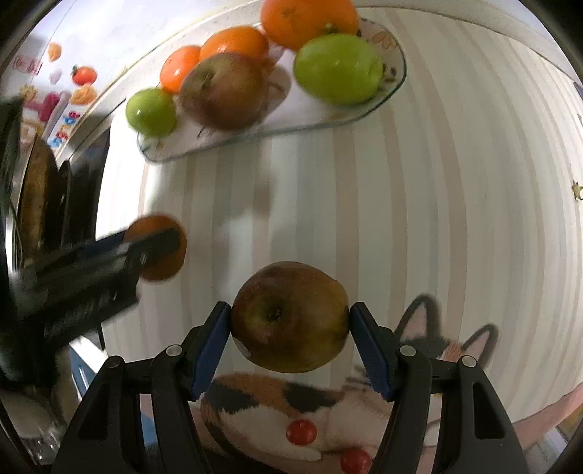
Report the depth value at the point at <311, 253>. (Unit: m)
roughly 0.158 m

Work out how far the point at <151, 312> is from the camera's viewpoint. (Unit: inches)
roughly 8.4 in

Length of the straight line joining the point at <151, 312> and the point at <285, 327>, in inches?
roughly 7.8 in

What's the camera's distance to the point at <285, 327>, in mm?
roughly 94 mm

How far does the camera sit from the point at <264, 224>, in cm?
roughly 17.0 cm

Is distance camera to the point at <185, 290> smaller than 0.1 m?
no

